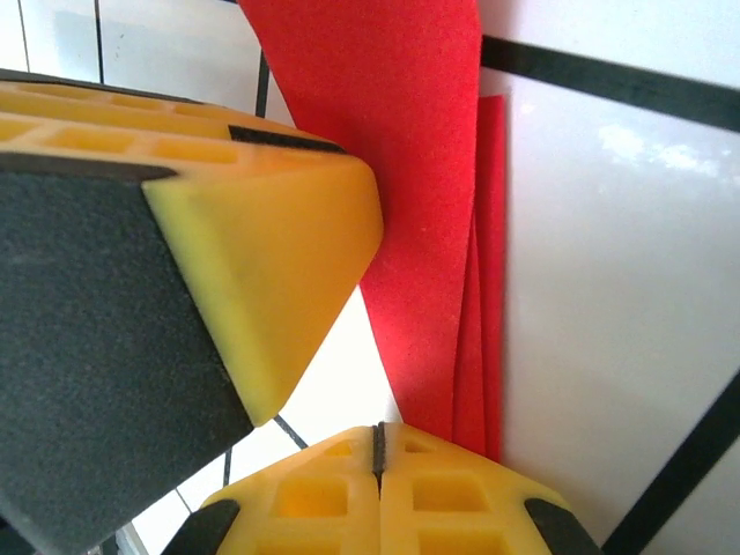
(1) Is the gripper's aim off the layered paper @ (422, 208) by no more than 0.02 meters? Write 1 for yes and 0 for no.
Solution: 0
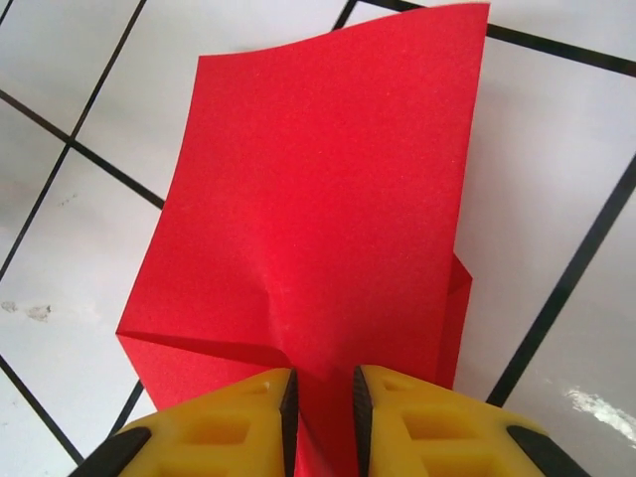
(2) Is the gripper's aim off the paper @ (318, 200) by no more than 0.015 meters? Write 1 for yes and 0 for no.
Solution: 0
